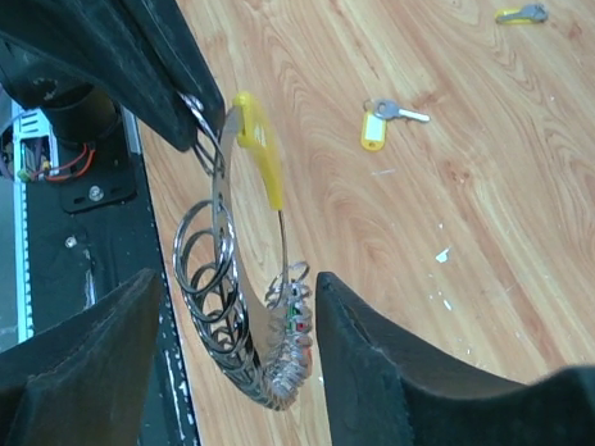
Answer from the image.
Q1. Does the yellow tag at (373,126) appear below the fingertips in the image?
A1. no

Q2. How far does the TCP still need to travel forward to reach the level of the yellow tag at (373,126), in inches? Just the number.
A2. 11.7

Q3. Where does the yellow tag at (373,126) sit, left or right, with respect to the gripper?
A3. right

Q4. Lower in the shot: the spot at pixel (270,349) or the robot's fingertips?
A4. the spot at pixel (270,349)

